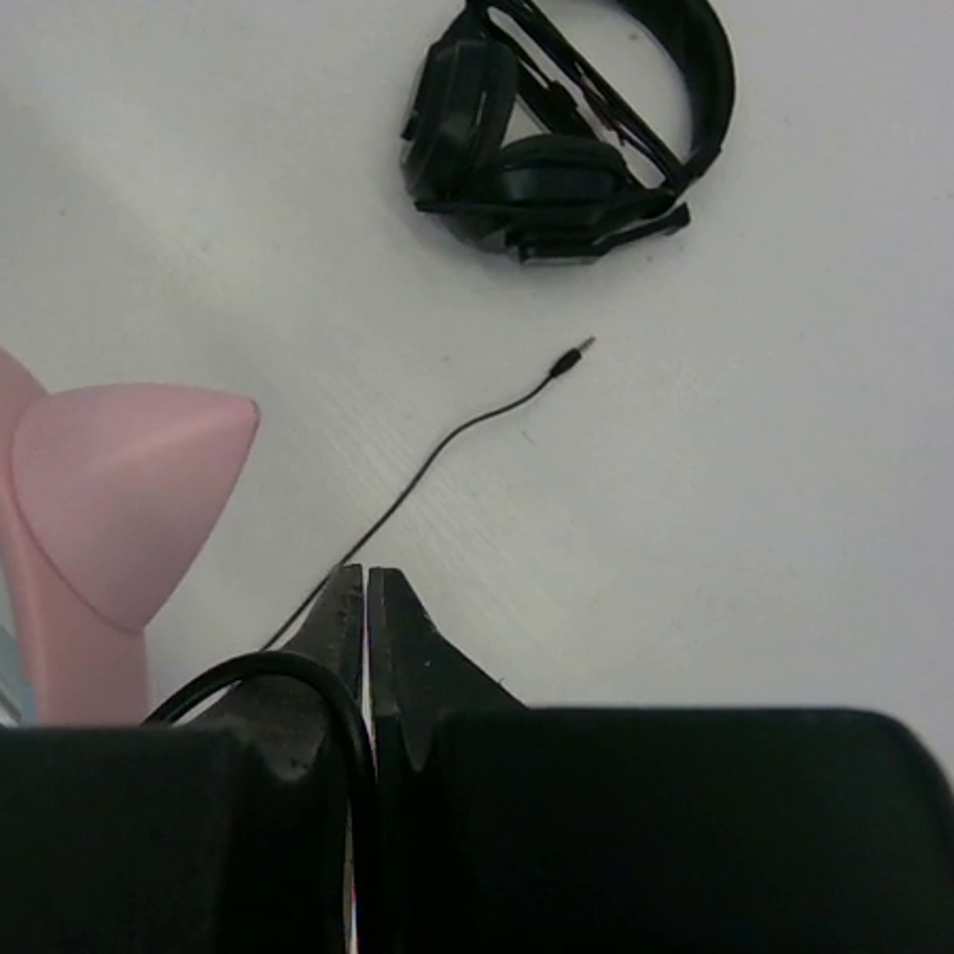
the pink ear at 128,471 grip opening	43 millimetres
